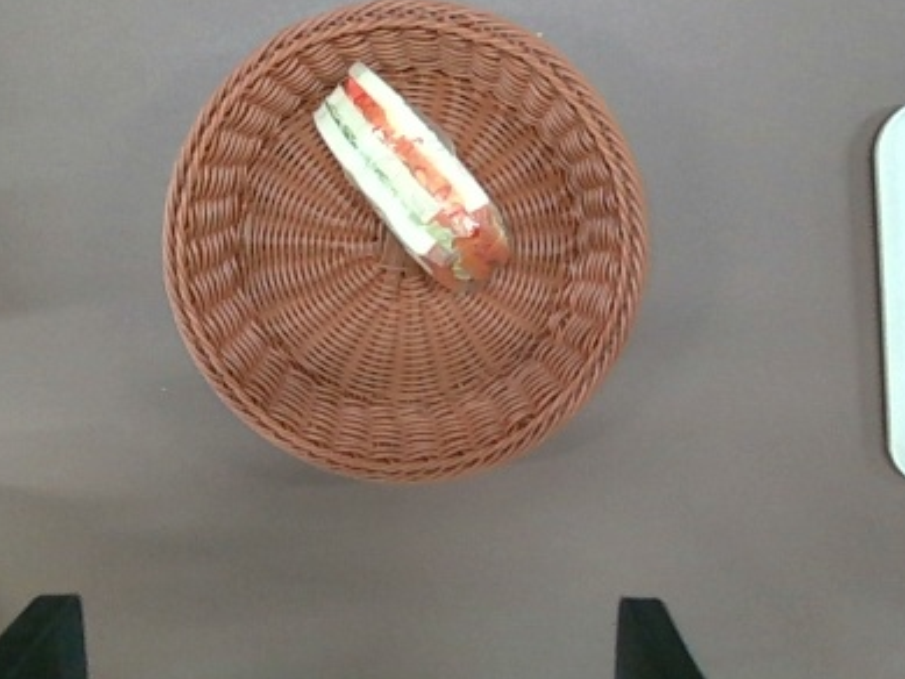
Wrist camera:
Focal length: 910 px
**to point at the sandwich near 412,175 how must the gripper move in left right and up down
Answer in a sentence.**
In the wrist camera view, aligning the jaws with the sandwich near 412,175 takes a move of 0.7 cm right and 7.6 cm up.

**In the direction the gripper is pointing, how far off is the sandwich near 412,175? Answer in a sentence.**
In the pointing direction, the distance still to close between the jaws and the sandwich near 412,175 is 33.8 cm.

